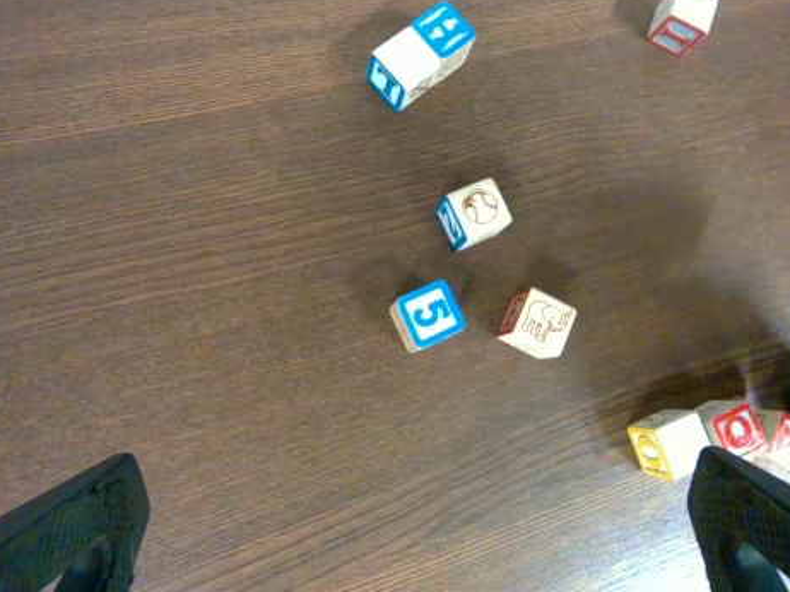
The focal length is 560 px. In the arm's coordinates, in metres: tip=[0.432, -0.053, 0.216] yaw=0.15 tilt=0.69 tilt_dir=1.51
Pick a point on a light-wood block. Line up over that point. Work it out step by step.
Light-wood block: at (669, 438)
Going straight down, the gripper lands at: (351, 428)
Offset right in the picture ~ 0.178 m
Offset up in the picture ~ -0.004 m
Picture right, in the arm's axes = (cos(yaw), sin(yaw)) = (cos(0.15), sin(0.15)) = (0.989, 0.149)
Picture up, in the arm's axes = (-sin(yaw), cos(yaw)) = (-0.149, 0.989)
Move = offset right * picture right + offset up * picture up = 0.178 * (0.989, 0.149) + (-0.004) * (-0.149, 0.989) = (0.177, 0.023) m
Goal = tip + move = (0.432, -0.053) + (0.177, 0.023) = (0.609, -0.030) m
Length of the move = sqrt(0.177**2 + 0.023**2) = 0.178 m
Lined up to begin with (within 0.02 m)? 0.178 >= 0.02, so no
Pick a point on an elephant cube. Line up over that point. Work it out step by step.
Elephant cube: at (536, 325)
Going straight down, the gripper lands at: (351, 428)
Offset right in the picture ~ 0.100 m
Offset up in the picture ~ 0.058 m
Picture right, in the arm's axes = (cos(yaw), sin(yaw)) = (cos(0.15), sin(0.15)) = (0.989, 0.149)
Picture up, in the arm's axes = (-sin(yaw), cos(yaw)) = (-0.149, 0.989)
Move = offset right * picture right + offset up * picture up = 0.100 * (0.989, 0.149) + 0.058 * (-0.149, 0.989) = (0.090, 0.072) m
Goal = tip + move = (0.432, -0.053) + (0.090, 0.072) = (0.522, 0.019) m
Length of the move = sqrt(0.090**2 + 0.072**2) = 0.115 m
Lined up to begin with (within 0.02 m)? 0.115 >= 0.02, so no
